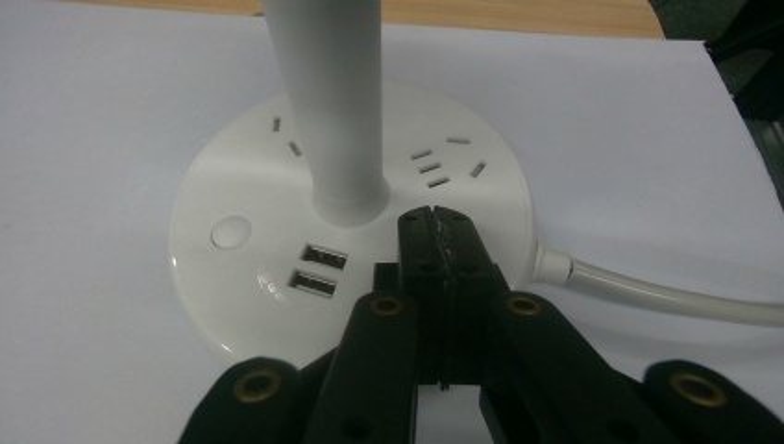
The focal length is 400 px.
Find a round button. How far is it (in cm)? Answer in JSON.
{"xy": [230, 230], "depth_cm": 12.4}
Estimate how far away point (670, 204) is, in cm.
16.6
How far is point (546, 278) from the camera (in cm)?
12.8
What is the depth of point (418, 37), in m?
0.223
